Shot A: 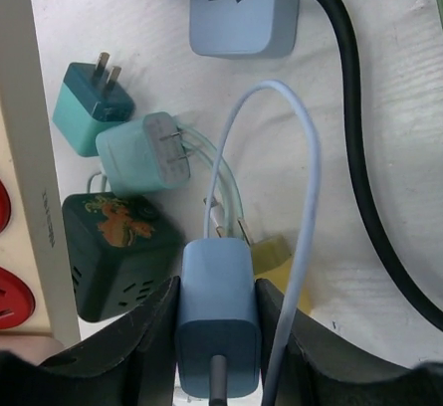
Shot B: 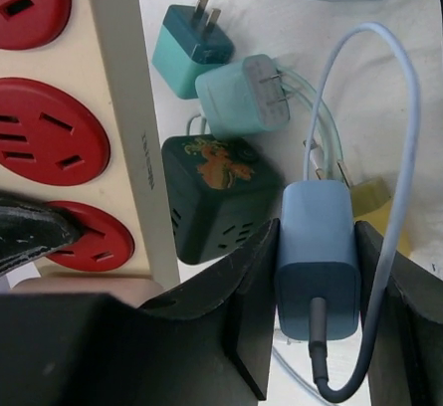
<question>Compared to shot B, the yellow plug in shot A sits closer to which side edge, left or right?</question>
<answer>left</answer>
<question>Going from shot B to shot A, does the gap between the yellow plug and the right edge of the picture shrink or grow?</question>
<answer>grow</answer>
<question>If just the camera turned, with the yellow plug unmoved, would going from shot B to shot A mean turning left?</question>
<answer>no</answer>
